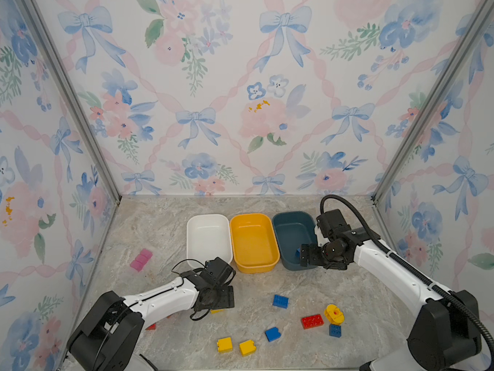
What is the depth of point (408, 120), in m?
0.986
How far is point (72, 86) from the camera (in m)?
0.879
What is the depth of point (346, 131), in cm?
102.4
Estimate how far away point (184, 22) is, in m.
0.767
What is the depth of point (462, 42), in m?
0.779
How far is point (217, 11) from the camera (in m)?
0.752
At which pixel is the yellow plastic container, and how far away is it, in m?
(256, 251), 1.038 m
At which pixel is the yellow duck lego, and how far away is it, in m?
(332, 313), 0.872 m
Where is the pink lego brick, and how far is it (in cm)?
(145, 255), 102.1 cm
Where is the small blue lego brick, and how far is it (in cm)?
(335, 330), 84.6 cm
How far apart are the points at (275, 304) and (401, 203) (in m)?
0.684
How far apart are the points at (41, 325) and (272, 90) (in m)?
1.013
